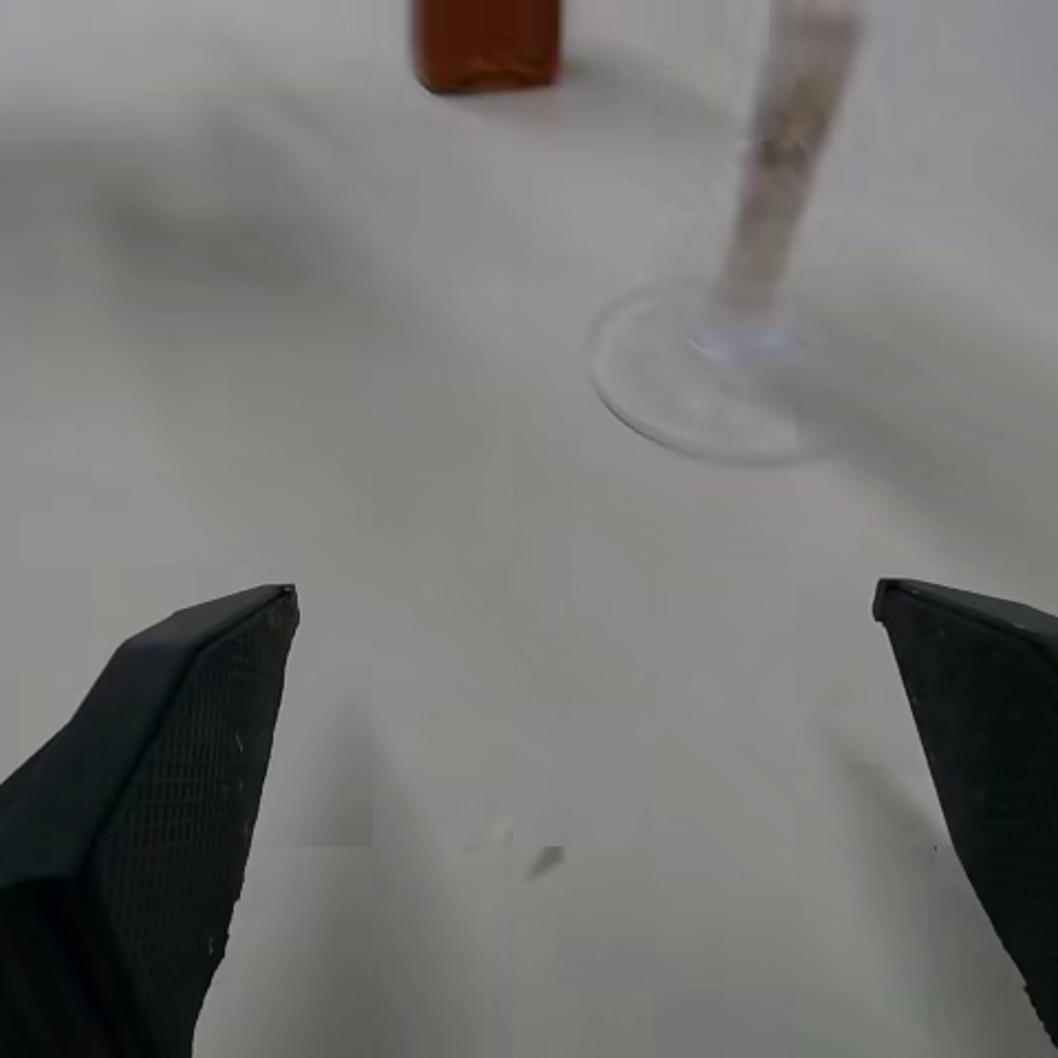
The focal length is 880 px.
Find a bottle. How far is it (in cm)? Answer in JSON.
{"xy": [477, 45], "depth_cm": 30.7}
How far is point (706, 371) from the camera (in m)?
0.218
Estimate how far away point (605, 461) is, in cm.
19.5
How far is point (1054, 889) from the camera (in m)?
0.071
